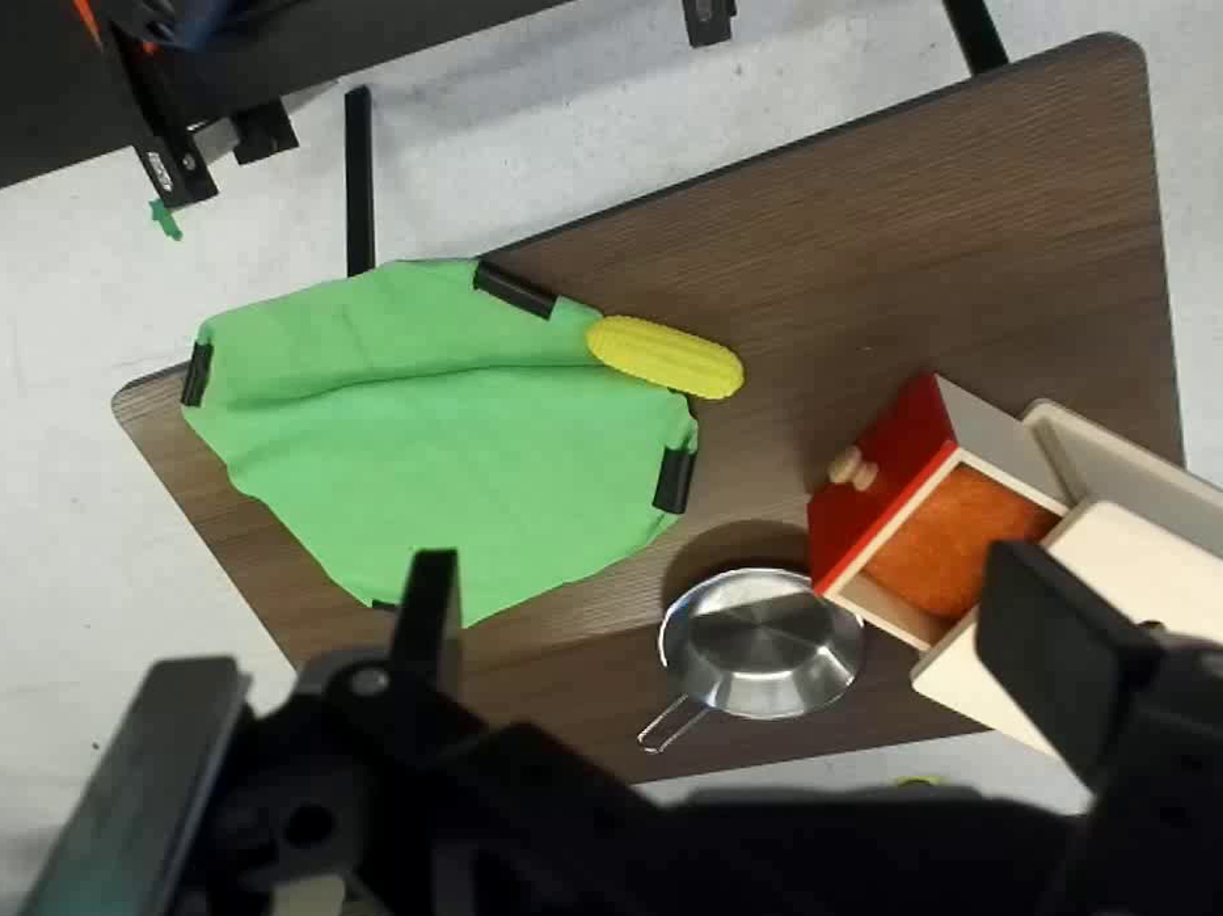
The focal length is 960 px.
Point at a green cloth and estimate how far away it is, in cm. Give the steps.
Location: (452, 452)
Edges: (193, 353), (676, 519)
Size in pixels = √((676 - 193)² + (519 - 353)²) = 511 px
Actual size ≈ 32.8 cm
Distance from the camera = focal length · actual size / size in pixels = 960 · 32.8 / 511 = 61.6 cm
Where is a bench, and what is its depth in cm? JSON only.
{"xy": [968, 222], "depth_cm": 50.5}
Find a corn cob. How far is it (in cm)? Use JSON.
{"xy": [665, 358], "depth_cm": 55.3}
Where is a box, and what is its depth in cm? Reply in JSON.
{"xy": [1190, 589], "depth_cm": 39.8}
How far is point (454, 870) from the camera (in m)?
0.096
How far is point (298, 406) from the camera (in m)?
0.624
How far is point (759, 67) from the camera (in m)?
1.089
